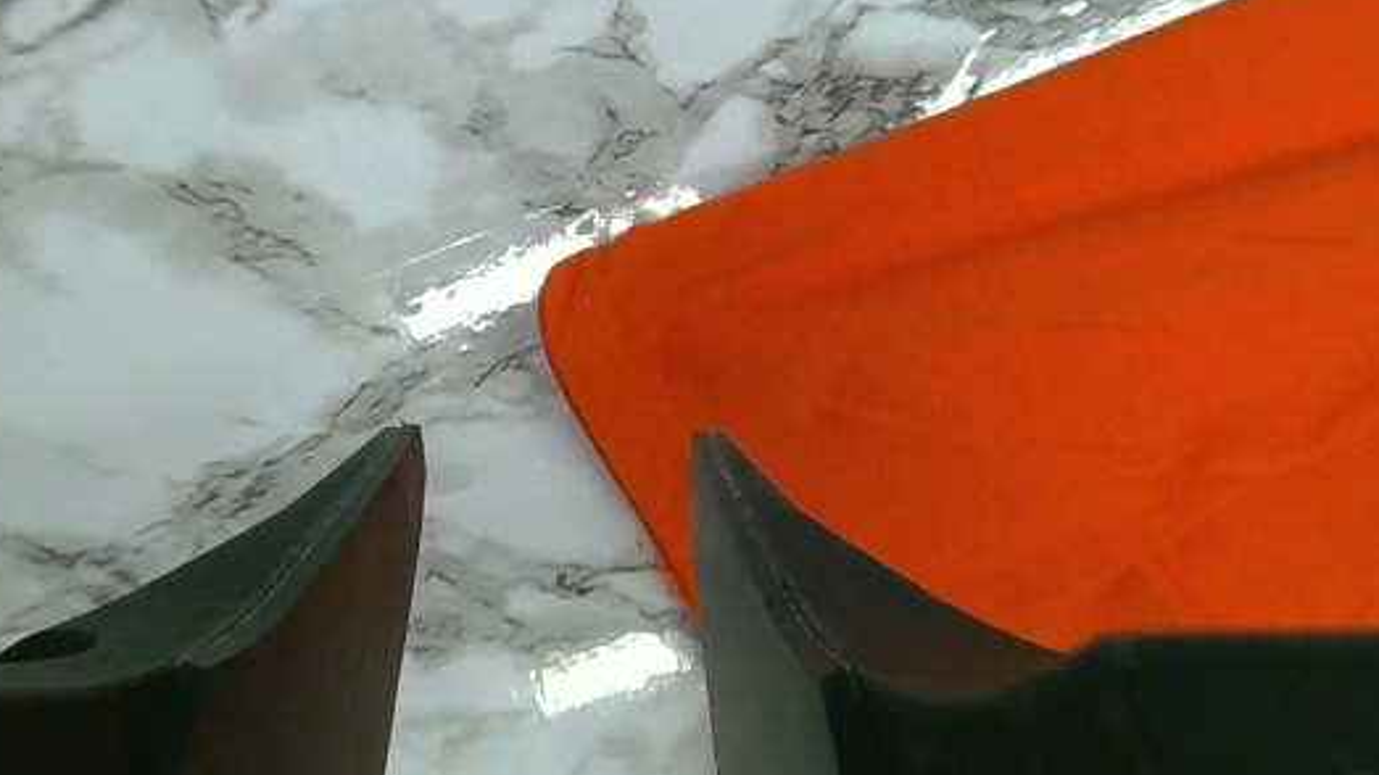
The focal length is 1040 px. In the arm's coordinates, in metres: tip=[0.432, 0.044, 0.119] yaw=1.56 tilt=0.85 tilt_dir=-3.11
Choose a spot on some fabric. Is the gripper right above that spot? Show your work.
Fabric: at (1082, 344)
Where the gripper would land: (595, 387)
Offset right in the image ≈ 0.117 m
Offset up in the image ≈ 0.011 m
Image right, in the arm's axes = (cos(yaw), sin(yaw)) = (cos(1.56), sin(1.56)) = (0.011, 1.000)
Image up, in the arm's axes = (-sin(yaw), cos(yaw)) = (-1.000, 0.011)
Move = offset right × image right + offset up × image up = 0.117 × (0.011, 1.000) + 0.011 × (-1.000, 0.011) = (-0.010, 0.117) m
Target = tip + move = (0.432, 0.044) + (-0.010, 0.117) = (0.422, 0.161) m
Distance to move = √((-0.010)² + 0.117²) = 0.117 m
Lined up (within 0.02 m)? 0.117 ≥ 0.02, so no
